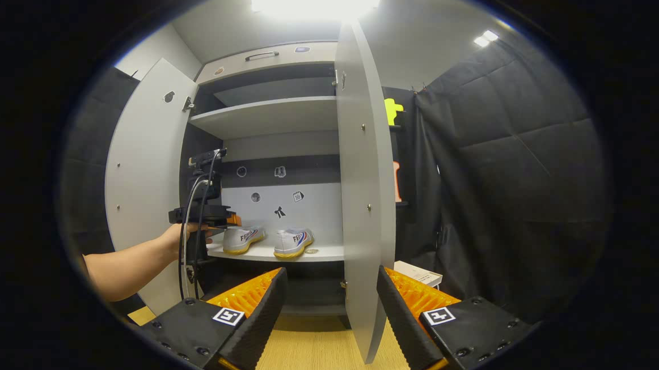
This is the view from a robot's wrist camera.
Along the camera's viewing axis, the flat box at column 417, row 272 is 64.4 cm out.
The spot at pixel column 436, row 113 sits 89.4 cm from the camera.
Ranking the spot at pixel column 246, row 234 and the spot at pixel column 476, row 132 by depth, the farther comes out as the spot at pixel column 476, row 132.
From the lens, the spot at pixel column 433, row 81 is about 86.7 cm away.
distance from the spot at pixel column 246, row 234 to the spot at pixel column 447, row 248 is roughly 105.9 cm
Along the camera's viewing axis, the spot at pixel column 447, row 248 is 85.2 cm out.
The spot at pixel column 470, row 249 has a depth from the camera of 66.7 cm.
